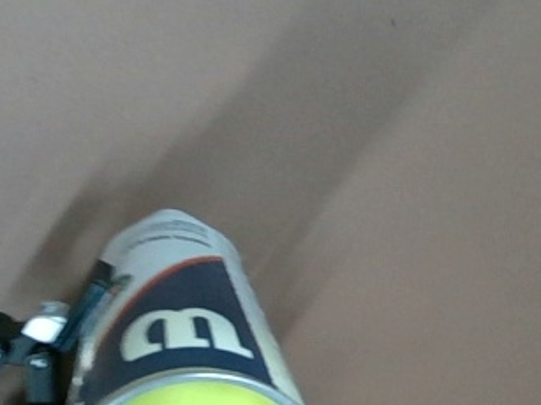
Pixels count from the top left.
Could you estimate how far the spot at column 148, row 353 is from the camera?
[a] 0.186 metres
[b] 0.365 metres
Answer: [a] 0.186 metres
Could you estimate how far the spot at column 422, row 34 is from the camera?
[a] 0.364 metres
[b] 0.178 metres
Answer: [a] 0.364 metres
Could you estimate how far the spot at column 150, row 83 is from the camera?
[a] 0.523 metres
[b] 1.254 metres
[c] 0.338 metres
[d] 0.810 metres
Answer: [c] 0.338 metres
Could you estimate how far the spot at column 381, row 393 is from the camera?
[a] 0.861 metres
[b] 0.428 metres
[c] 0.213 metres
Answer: [b] 0.428 metres
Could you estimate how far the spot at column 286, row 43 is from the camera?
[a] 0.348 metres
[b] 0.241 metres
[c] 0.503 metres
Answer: [a] 0.348 metres
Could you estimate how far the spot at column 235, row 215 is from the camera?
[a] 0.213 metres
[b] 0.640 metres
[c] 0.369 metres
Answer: [c] 0.369 metres
